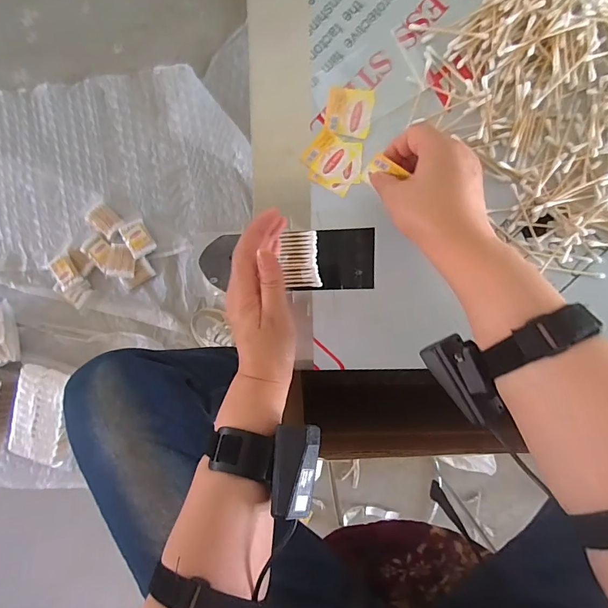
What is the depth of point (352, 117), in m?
0.41
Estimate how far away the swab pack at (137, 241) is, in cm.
89.0
